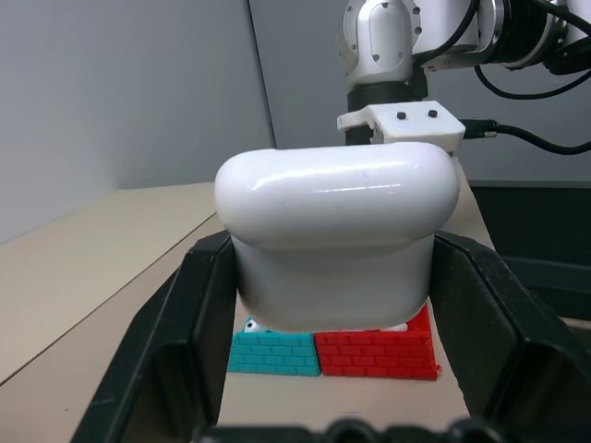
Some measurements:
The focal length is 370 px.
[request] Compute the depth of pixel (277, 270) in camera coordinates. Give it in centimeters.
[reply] approx. 8.7 cm
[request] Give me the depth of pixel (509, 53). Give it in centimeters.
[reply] approx. 29.2 cm
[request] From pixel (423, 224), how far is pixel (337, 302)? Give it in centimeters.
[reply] approx. 3.0 cm
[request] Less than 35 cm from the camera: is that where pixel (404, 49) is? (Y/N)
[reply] Y
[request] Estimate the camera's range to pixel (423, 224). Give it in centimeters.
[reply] approx. 7.3 cm
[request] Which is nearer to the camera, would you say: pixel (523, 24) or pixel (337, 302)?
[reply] pixel (337, 302)
